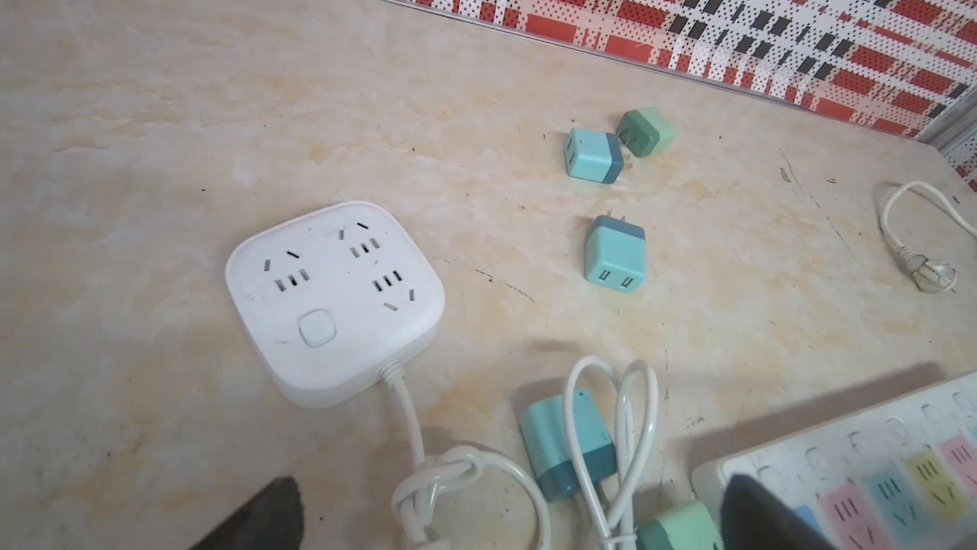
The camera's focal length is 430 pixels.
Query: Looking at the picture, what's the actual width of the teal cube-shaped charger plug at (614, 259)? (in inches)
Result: About 1.8 in.
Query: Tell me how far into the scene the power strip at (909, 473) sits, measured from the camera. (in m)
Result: About 0.273 m.
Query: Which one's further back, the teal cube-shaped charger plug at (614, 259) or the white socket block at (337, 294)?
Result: The teal cube-shaped charger plug.
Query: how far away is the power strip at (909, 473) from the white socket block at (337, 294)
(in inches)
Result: About 14.3 in.
